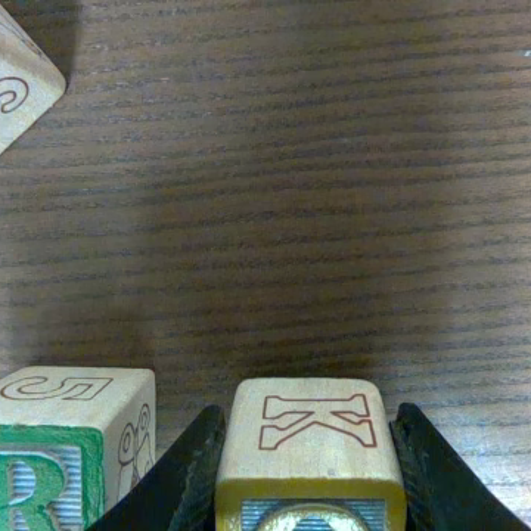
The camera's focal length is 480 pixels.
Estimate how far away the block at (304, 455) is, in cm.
8.0
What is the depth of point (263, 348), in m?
0.108
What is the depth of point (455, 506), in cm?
6.3
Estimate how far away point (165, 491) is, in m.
0.071
